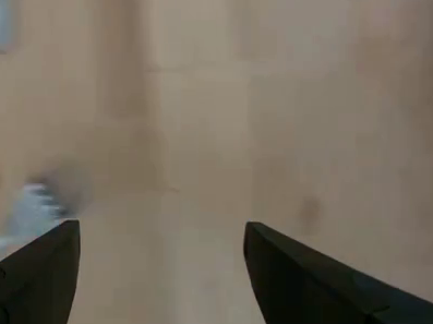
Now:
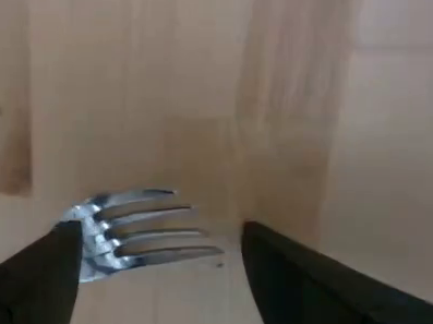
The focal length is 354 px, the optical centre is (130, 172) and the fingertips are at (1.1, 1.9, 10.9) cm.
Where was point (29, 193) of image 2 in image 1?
out of view
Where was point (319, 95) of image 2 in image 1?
[141, 99]
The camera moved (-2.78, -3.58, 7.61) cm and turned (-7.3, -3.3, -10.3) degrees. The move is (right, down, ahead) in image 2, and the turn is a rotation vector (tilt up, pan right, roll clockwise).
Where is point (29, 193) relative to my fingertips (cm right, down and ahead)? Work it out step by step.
Match in image 1: out of view, so can't triangulate
Depth by eye ~ 12.4 cm
Right of the camera = (x - centre x) * depth / focal length = (29 - 130) * 12.4 / 354 = -3.5 cm
Down from the camera = (y - centre y) * depth / focal length = (193 - 172) * 12.4 / 354 = 0.7 cm
Offset = (right, down, depth) - fingertips = (-3.5, 0.7, 12.4) - (1.1, 1.9, 10.9) = (-4.6, -1.2, 1.5) cm
Between the fingers? no
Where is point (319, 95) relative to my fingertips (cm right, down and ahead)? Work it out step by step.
Match in image 1: (141, 99)
Lens distortion: small
With the camera's turn undone = (141, 99) rotated by (7.3, 3.3, 10.3) degrees = (180, 55)
Parallax in x = 180 - 319 = -139 px
Pixels from centre = 180 - 130 = 50 px
Depth = (focal length * move right - pixels from centre * move ahead) / parallax = (354 * (-2.78) - 50 * 7.61) / (-139) = (-984.12 - 380.5) / (-139) = -1364.62 / (-139) = 9.8 cm
Right of the camera = (x - centre x) * depth / focal length = (319 - 130) * 9.8 / 354 = 5.2 cm
Down from the camera = (y - centre y) * depth / focal length = (95 - 172) * 9.8 / 354 = -2.1 cm
Offset = (right, down, depth) - fingertips = (5.2, -2.1, 9.8) - (1.1, 1.9, 10.9) = (4.1, -4.0, -1.1) cm
Between the fingers? no
